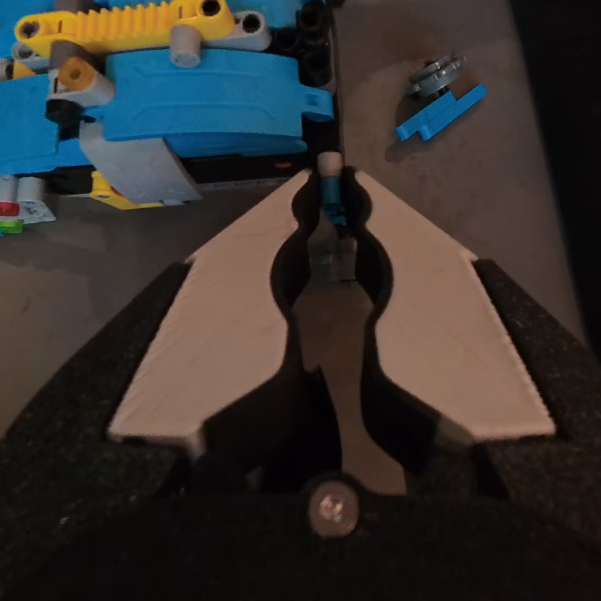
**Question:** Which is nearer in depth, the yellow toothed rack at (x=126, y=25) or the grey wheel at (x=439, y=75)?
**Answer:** yellow toothed rack

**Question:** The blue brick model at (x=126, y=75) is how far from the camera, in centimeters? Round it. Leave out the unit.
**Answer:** 11

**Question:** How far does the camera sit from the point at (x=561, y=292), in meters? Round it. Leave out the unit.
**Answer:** 0.21

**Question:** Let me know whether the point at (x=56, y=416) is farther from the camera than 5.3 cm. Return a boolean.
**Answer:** True

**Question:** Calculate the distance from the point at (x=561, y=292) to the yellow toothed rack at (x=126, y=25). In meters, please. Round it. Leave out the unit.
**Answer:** 0.21

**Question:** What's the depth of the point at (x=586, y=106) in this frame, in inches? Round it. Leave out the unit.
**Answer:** 10

